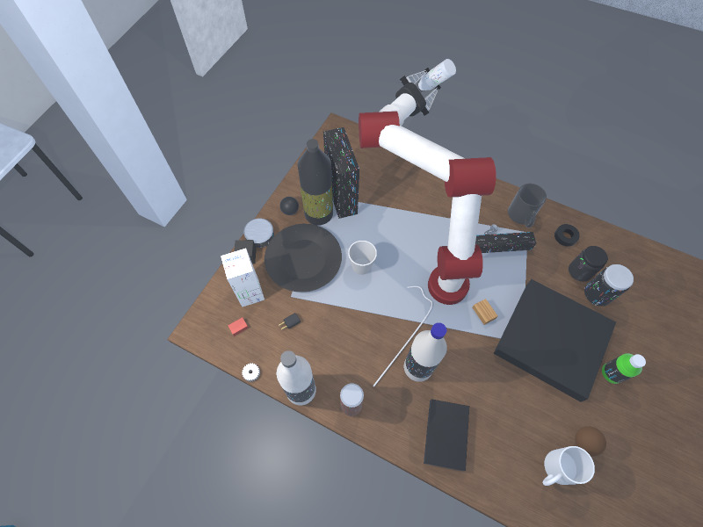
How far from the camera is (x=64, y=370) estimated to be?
2.099 metres

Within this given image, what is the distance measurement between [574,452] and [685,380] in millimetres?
391

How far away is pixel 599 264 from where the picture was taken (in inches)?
48.79

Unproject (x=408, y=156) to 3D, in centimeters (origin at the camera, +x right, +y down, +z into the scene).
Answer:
(13.4, -25.2, 109.6)

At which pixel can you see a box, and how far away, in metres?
[506, 241], 1.334 metres

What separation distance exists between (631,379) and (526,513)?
445 mm

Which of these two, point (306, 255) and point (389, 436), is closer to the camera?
point (389, 436)

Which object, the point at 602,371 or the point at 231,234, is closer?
the point at 602,371

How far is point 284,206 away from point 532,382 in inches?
32.97

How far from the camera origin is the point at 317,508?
6.107 feet

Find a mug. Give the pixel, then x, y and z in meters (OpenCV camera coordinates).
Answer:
(524,210), at (0.504, -0.155, 1.353)

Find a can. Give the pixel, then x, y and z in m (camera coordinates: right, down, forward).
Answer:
(259, 232), at (-0.267, -0.091, 1.348)

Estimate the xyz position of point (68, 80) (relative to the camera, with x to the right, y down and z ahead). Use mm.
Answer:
(-968, -628, 1590)

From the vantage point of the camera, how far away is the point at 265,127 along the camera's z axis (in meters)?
2.764

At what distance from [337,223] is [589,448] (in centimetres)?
87.3

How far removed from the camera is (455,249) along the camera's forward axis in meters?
1.123

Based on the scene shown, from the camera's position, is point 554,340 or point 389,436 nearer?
point 389,436

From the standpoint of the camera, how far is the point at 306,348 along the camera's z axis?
1230 millimetres

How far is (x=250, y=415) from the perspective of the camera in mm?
2020

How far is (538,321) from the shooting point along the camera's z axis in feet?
4.031
